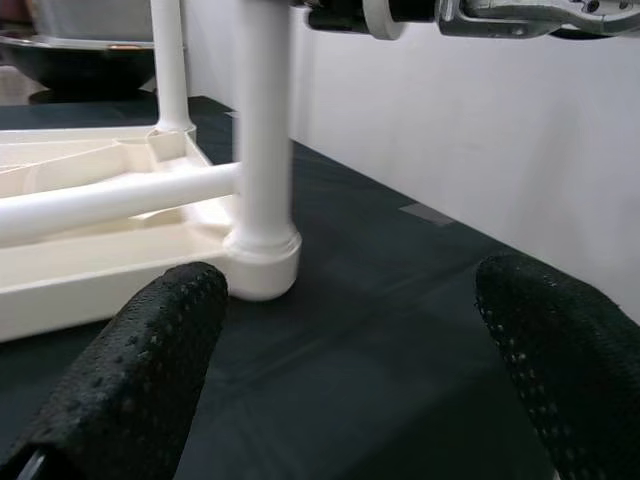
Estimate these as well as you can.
the surface at (402, 209) depth estimate: 19.1 inches
depth of the surface at (343, 434): 8.2 inches
measured depth of the surface at (513, 302): 3.3 inches
depth margin the surface at (332, 164) over the surface at (526, 327): 20.8 inches
the surface at (175, 340) to the surface at (513, 302) dist: 2.6 inches
